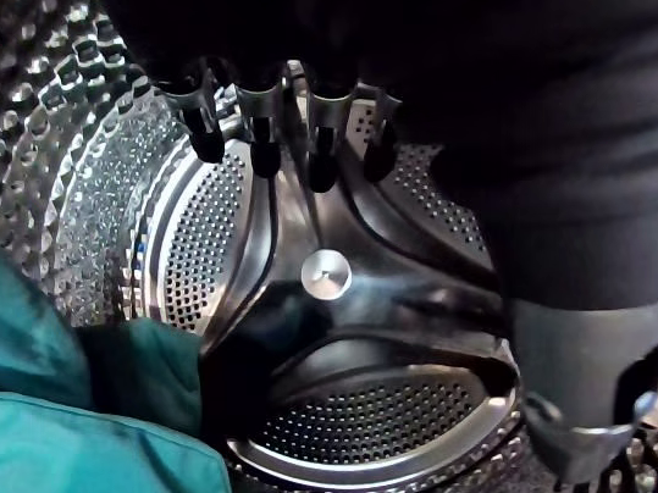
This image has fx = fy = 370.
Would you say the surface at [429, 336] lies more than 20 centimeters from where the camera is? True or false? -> True
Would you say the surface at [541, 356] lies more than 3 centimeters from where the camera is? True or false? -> True
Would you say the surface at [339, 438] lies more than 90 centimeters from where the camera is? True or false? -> False
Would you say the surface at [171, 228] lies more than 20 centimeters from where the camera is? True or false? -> True
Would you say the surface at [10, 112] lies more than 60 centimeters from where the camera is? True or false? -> False
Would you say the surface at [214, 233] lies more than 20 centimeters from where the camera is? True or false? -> True
